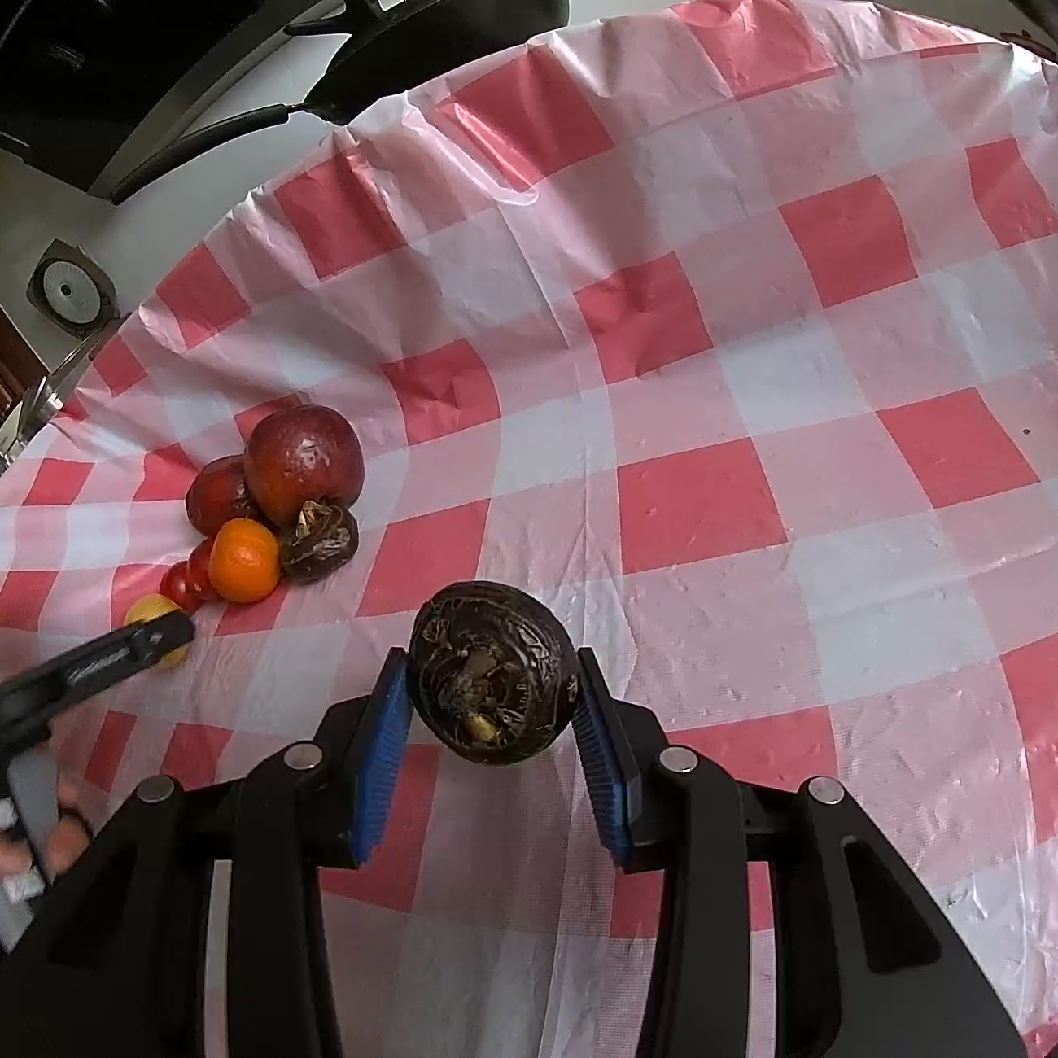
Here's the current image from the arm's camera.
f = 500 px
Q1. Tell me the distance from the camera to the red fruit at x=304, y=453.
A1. 9.5 inches

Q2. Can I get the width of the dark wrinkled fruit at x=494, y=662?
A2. 1.4 inches

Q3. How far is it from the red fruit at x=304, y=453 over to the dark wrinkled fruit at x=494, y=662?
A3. 7.3 inches

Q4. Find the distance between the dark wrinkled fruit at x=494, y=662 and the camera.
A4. 3.9 inches

